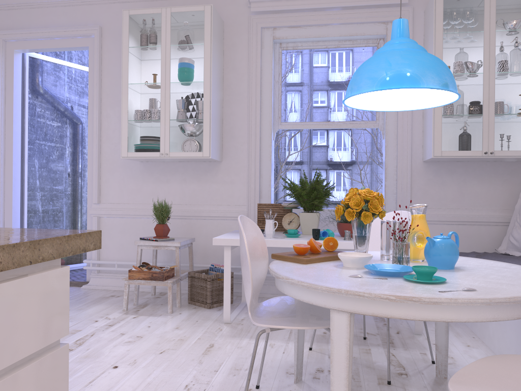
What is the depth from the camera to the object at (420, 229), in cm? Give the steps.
Edges: (419, 204), (419, 262)
True size across the view ≈ 27.0 cm
Size in the image = 262 − 204 = 58 px
Focal length ≈ 450 px
Depth = focal length × true size ÷ size in the image = 450 × 27.0 ÷ 58 = 209.5 cm
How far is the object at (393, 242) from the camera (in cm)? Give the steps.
Edges: (394, 220), (394, 263)
True size across the view ≈ 20.3 cm
Size in the image = 263 − 220 = 43 px
Depth = focal length × true size ÷ size in the image = 450 × 20.3 ÷ 43 = 212.4 cm
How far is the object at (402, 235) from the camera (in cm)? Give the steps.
Edges: (400, 205), (398, 264)
True size across the view ≈ 25.1 cm
Size in the image = √((400 − 398)² + (264 − 205)²) = 59 px
Depth = focal length × true size ÷ size in the image = 450 × 25.1 ÷ 59 = 191.4 cm
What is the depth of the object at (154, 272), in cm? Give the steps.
Edges: (128, 270), (174, 273)
True size across the view ≈ 36.9 cm
Size in the image = √((174 − 128)² + (273 − 270)²) = 46 px
Depth = focal length × true size ÷ size in the image = 450 × 36.9 ÷ 46 = 361.0 cm
